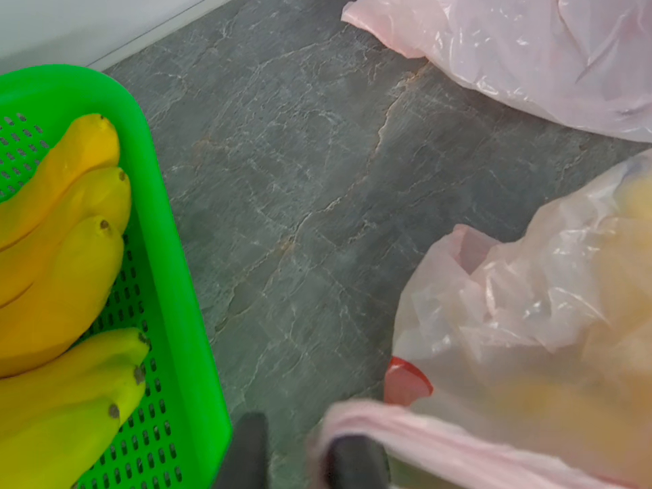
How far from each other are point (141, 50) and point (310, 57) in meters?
0.144

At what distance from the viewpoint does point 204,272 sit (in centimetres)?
30.8

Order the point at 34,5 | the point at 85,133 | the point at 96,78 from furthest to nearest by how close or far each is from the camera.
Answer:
the point at 34,5 > the point at 96,78 > the point at 85,133

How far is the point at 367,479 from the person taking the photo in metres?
0.081

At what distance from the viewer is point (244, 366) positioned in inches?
11.57

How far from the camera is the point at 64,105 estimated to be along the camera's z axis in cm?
24.3

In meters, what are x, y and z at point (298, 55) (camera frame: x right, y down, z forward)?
(-0.023, -0.148, 0.361)

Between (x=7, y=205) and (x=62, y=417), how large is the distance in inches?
5.88

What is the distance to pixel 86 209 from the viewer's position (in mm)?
208

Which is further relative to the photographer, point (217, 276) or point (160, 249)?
point (217, 276)

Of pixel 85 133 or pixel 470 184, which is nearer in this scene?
pixel 85 133

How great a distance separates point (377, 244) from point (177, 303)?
6.12 inches

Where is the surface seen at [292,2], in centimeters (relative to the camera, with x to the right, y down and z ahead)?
(-3.0, -19.9, 37.6)

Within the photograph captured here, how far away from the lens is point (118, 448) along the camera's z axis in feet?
0.886

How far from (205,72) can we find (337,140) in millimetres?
123

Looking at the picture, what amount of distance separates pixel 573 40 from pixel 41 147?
0.369 metres

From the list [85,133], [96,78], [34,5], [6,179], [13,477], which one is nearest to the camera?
[13,477]

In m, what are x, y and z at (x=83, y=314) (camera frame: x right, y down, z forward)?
(-0.117, 0.031, 0.215)

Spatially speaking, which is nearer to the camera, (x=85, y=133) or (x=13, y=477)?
(x=13, y=477)

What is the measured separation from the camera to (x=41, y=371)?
23.2 centimetres

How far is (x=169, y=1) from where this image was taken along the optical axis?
0.371 metres

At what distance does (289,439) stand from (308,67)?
25.2 centimetres

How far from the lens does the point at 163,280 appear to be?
0.208 metres
